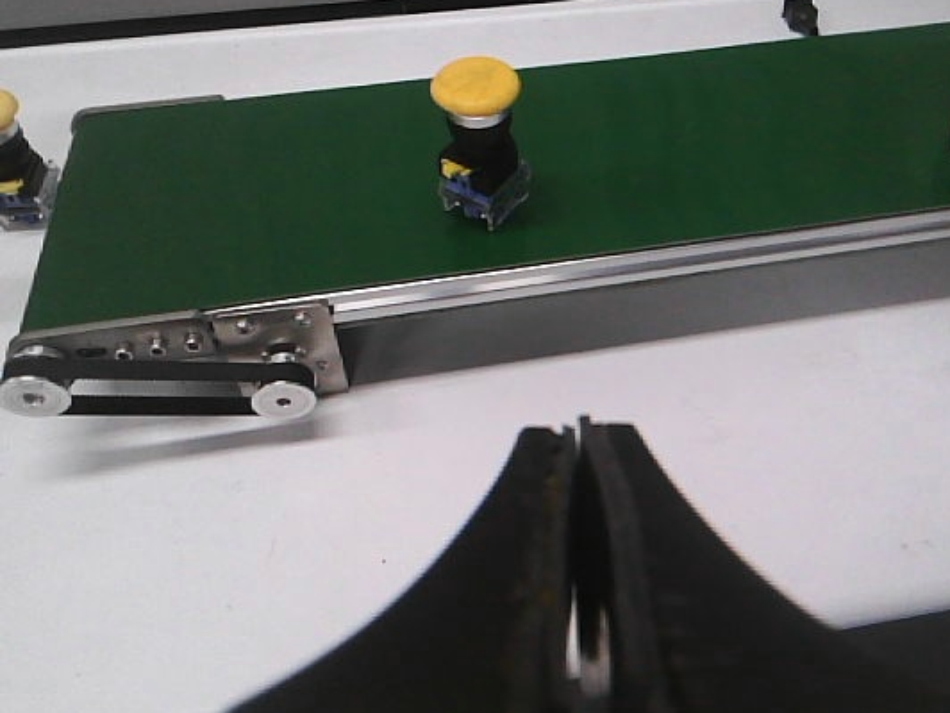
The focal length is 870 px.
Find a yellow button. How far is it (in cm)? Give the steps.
Position in the image: (474, 84)
Opposite edges: (431, 86), (520, 86)
Span in the image = 520 - 431 = 89 px
Physical span: about 3.8 cm
Distance = focal length * physical span / span in the image = 870 * 3.8 / 89 = 37.1 cm
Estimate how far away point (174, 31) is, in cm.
64.1
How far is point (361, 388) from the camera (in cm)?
43.7
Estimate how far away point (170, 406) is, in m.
0.387
